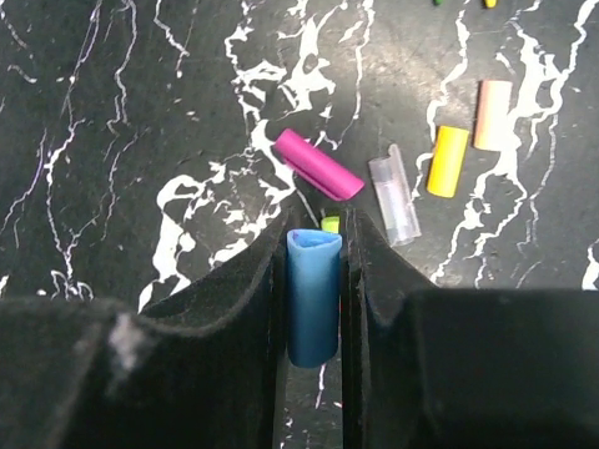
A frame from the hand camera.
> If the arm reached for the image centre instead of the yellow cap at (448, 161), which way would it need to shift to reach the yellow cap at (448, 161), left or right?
Right
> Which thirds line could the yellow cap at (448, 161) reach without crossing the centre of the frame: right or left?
Right
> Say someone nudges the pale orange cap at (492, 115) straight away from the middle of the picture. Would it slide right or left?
Right
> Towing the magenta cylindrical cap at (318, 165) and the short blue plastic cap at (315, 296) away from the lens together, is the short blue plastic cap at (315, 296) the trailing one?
Yes
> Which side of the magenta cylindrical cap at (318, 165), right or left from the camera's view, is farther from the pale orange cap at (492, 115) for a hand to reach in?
Left
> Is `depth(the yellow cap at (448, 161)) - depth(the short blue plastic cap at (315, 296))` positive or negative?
Positive
